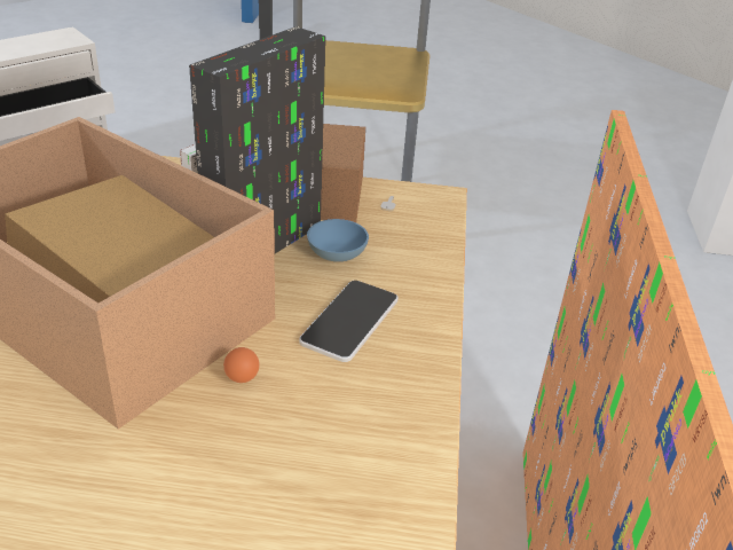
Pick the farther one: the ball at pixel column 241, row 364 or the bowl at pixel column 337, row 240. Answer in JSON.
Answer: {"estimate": "bowl"}
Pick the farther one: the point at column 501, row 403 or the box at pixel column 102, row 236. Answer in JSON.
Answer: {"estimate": "point at column 501, row 403"}
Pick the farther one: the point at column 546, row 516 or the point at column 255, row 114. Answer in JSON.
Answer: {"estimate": "point at column 546, row 516"}
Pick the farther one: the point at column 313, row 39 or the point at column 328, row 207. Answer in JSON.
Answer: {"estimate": "point at column 328, row 207"}
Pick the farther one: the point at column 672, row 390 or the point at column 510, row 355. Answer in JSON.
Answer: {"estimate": "point at column 510, row 355"}
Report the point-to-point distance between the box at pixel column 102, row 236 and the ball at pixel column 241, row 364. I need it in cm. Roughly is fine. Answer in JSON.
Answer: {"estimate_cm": 24}
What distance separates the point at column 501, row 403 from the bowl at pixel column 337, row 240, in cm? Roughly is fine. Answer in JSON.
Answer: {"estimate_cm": 83}
